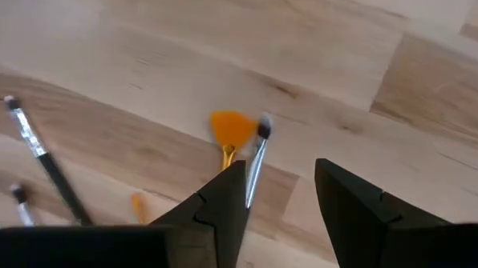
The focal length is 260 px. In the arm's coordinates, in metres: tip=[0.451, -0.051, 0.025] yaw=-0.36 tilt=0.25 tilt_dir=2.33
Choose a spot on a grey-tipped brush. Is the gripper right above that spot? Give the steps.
Grey-tipped brush: at (259, 151)
Spot straight below the gripper: (292, 147)
Gap right in the image ≈ -0.017 m
Gap up in the image ≈ -0.003 m
Image right, in the arm's axes = (cos(yaw), sin(yaw)) = (cos(-0.36), sin(-0.36)) = (0.936, -0.352)
Image up, in the arm's axes = (-sin(yaw), cos(yaw)) = (0.352, 0.936)
Move = gap right * image right + gap up * image up = -0.017 * (0.936, -0.352) + (-0.003) * (0.352, 0.936) = (-0.017, 0.003) m
New position = tip + move = (0.451, -0.051) + (-0.017, 0.003) = (0.434, -0.048) m
Distance to move = sqrt((-0.017)^2 + 0.003^2) = 0.017 m
Lined up (within 0.02 m)? 0.017 < 0.02, so yes
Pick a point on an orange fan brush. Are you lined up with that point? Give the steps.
Orange fan brush: at (232, 128)
Spot straight below the gripper: (292, 147)
Gap right in the image ≈ -0.032 m
Gap up in the image ≈ 0.009 m
Image right, in the arm's axes = (cos(yaw), sin(yaw)) = (cos(-0.36), sin(-0.36)) = (0.936, -0.352)
Image up, in the arm's axes = (-sin(yaw), cos(yaw)) = (0.352, 0.936)
Move = gap right * image right + gap up * image up = -0.032 * (0.936, -0.352) + 0.009 * (0.352, 0.936) = (-0.027, 0.020) m
New position = tip + move = (0.451, -0.051) + (-0.027, 0.020) = (0.424, -0.031) m
Distance to move = sqrt((-0.027)^2 + 0.020^2) = 0.034 m
Lined up (within 0.02 m)? 0.034 >= 0.02, so no
